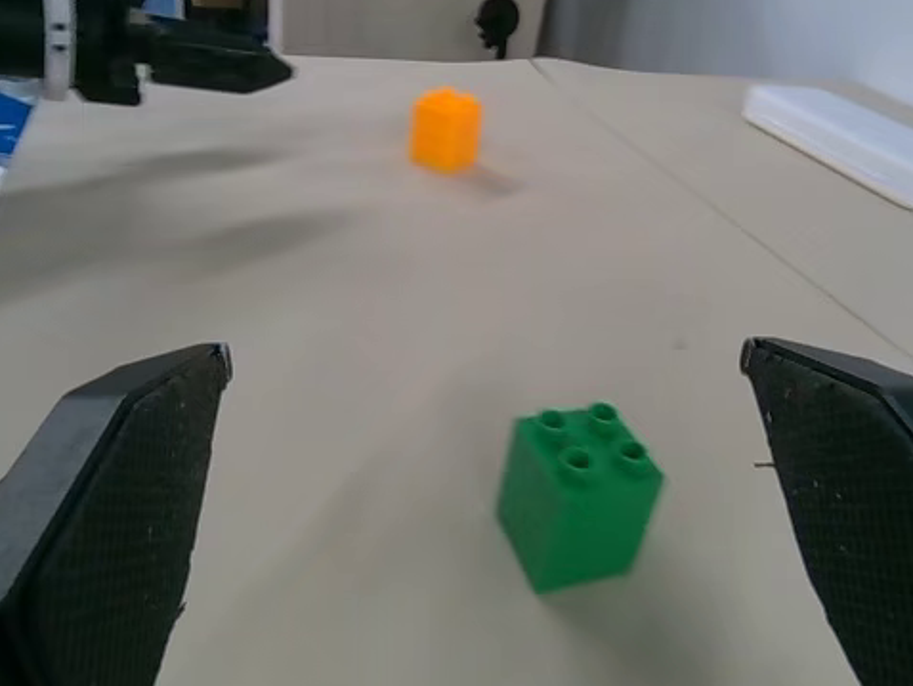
**How far away does the green cube at (x=583, y=482) sit from the point where this was shot?**
188 millimetres, roughly.

**How wide is the yellow-orange cube at (x=447, y=128), for grasping purposes?**
Somewhere near 41 millimetres.

**depth from camera for the yellow-orange cube at (x=447, y=128)**
Roughly 439 millimetres from the viewpoint.

